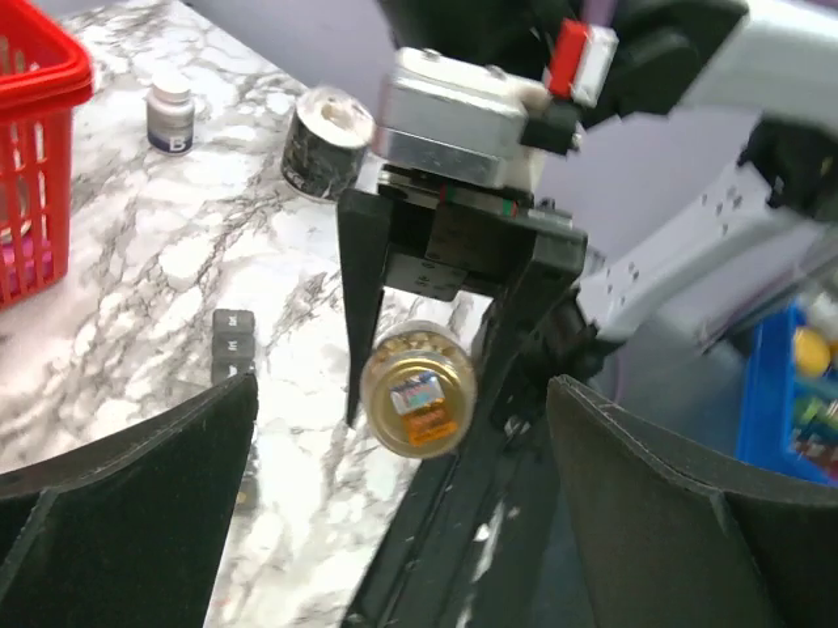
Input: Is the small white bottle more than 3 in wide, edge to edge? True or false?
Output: false
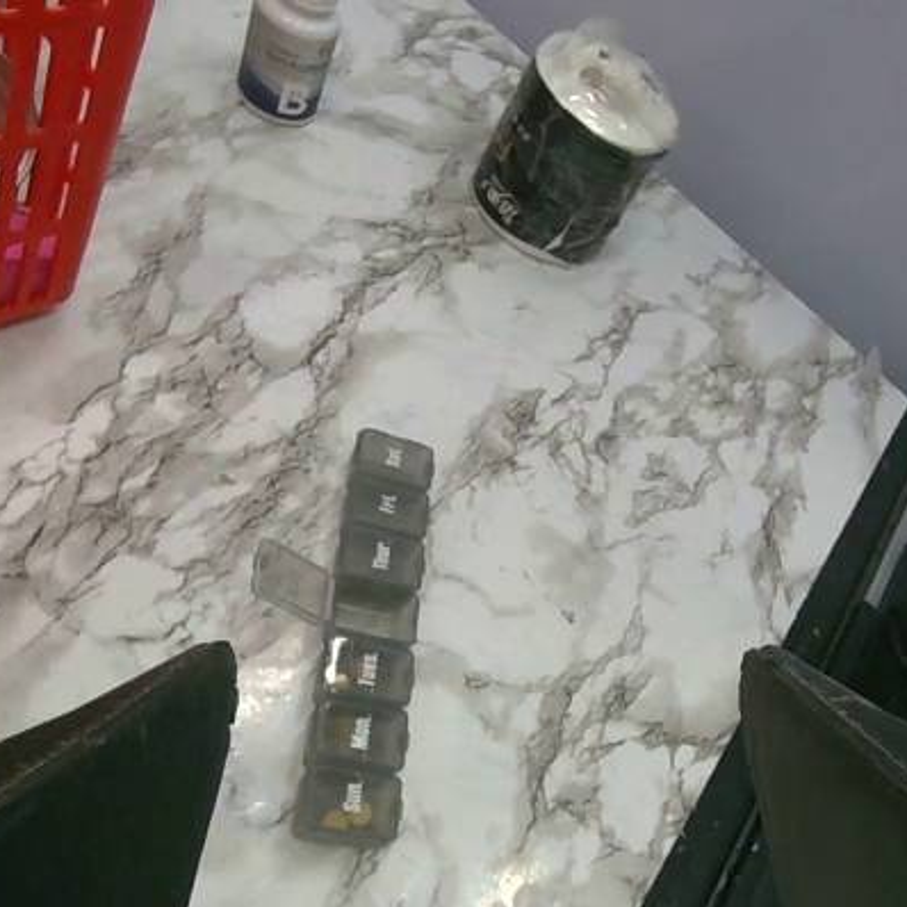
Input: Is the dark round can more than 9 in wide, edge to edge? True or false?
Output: false
